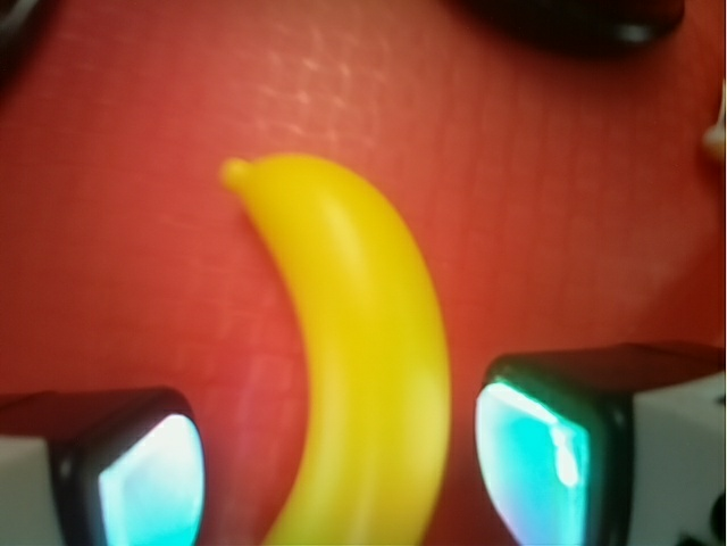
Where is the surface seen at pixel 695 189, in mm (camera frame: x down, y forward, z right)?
(-22, 85, 88)

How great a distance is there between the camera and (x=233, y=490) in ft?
0.26

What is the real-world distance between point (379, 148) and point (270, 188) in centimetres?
3.3

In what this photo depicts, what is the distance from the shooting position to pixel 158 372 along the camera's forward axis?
7.9 centimetres

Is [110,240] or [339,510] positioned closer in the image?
[339,510]

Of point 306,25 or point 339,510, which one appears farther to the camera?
point 306,25

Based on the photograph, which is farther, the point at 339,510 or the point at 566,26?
the point at 566,26

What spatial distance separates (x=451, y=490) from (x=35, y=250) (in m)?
0.11

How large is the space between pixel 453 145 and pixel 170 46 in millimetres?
71

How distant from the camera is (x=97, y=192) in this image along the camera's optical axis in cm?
8.1

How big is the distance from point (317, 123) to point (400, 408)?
0.06 metres

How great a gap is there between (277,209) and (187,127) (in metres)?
0.04

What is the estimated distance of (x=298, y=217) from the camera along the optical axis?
0.199 ft

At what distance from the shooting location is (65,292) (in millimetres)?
79

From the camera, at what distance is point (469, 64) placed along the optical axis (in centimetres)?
8.6

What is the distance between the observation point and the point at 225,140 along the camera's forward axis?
0.08 metres

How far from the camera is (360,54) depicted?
0.282ft

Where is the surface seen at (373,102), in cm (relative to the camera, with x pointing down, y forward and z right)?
(-4.0, 8.5, 0.6)

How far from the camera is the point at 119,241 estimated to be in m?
0.08

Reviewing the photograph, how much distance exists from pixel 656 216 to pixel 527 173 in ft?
0.11

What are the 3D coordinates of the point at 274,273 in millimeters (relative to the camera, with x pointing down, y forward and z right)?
(-1, 81, -15)
